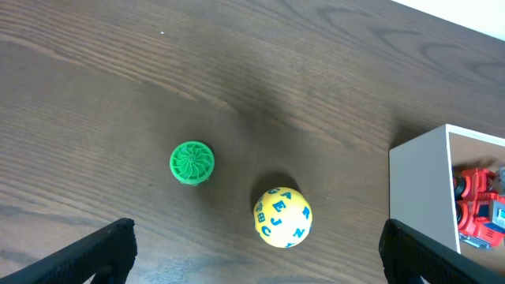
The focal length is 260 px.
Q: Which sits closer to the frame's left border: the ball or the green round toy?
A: the green round toy
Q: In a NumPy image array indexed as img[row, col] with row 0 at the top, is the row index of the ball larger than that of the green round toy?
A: yes
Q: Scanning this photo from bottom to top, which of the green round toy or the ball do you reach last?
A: the green round toy
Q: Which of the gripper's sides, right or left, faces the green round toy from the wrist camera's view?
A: left
